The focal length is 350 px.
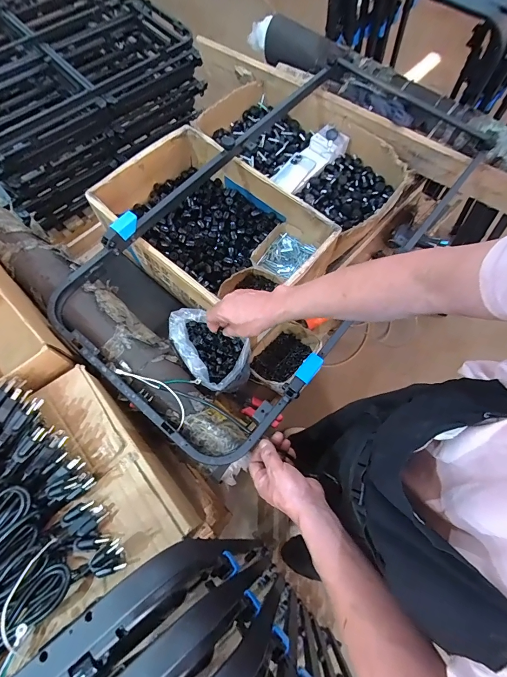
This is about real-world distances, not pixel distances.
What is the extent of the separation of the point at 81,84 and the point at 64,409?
1632mm

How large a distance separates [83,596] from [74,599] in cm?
1.4

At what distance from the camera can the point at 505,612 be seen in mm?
238

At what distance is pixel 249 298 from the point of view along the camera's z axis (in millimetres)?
597

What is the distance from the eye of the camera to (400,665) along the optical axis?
36.1 centimetres

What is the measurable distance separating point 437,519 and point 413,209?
993mm

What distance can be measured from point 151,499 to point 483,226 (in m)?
1.250

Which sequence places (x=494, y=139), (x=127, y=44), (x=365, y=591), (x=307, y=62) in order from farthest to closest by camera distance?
1. (x=127, y=44)
2. (x=307, y=62)
3. (x=494, y=139)
4. (x=365, y=591)

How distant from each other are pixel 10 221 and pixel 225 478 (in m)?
0.744

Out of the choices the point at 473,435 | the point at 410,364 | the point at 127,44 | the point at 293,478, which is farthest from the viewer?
the point at 127,44

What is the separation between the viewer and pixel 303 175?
1.043 meters

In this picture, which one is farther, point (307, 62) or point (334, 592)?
point (307, 62)

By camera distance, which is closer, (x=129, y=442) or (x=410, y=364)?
(x=129, y=442)

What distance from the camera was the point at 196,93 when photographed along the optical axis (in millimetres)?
1779

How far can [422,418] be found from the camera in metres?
0.381

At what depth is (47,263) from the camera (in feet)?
2.424

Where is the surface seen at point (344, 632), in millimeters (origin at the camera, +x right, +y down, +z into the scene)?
(107, 345, 406)

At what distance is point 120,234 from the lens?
711 mm

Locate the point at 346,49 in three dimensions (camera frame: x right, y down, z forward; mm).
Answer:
(279, -871, 1044)

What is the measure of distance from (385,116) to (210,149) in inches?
19.30

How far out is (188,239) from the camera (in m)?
0.928

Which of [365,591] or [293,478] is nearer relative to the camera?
[365,591]

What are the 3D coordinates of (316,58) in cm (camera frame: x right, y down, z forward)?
(19.6, -87.6, 108.7)
